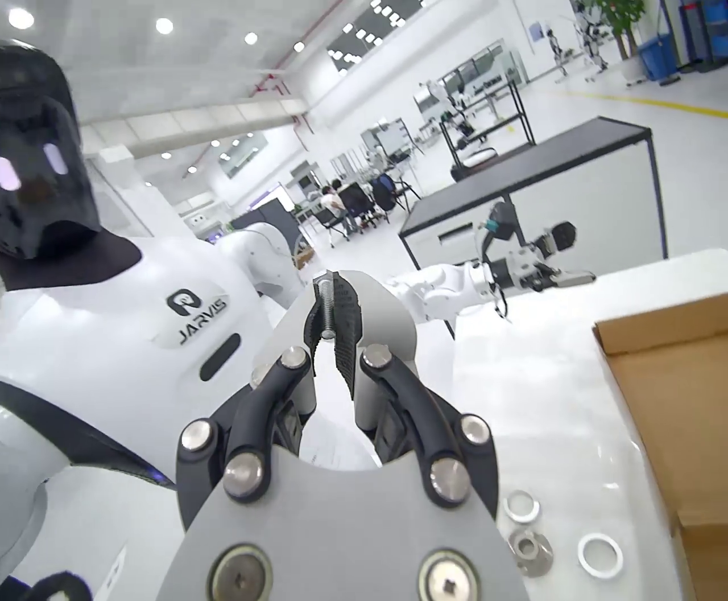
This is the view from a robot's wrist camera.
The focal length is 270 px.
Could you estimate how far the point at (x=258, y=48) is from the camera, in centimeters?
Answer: Around 464.9 cm.
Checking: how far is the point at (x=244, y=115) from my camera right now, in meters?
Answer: Around 5.504 m.
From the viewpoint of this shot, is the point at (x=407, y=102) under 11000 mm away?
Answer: Yes.
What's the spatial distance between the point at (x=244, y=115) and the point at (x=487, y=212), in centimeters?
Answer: Around 632.7 cm.
